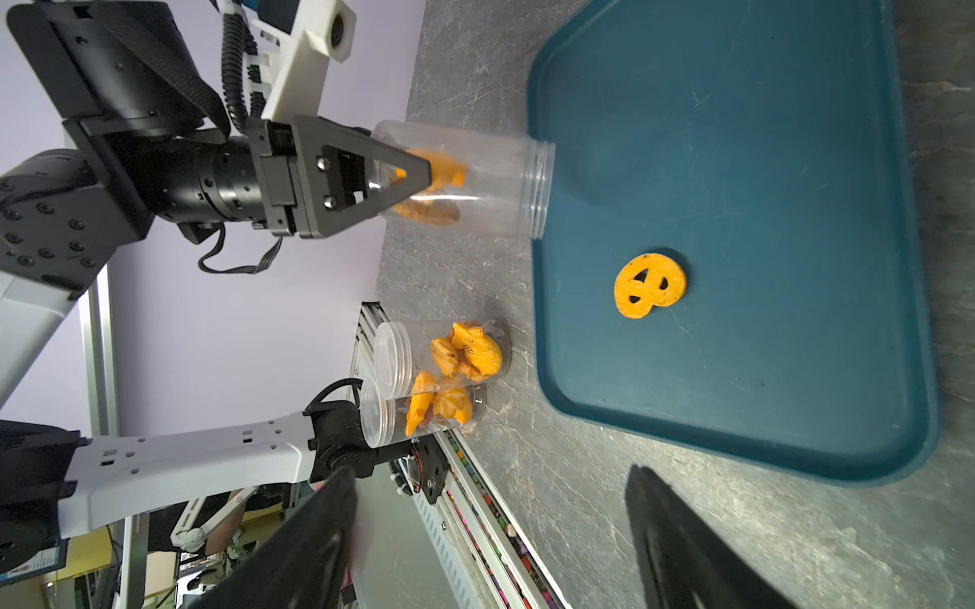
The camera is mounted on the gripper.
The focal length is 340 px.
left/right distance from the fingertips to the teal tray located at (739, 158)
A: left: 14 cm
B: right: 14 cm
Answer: B: right: 14 cm
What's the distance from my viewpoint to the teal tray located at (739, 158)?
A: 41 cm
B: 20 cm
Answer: B: 20 cm
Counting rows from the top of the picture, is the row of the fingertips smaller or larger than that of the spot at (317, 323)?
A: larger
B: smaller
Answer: A: larger
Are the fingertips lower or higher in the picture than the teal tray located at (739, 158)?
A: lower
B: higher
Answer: A: lower
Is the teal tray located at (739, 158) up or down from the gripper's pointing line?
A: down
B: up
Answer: B: up
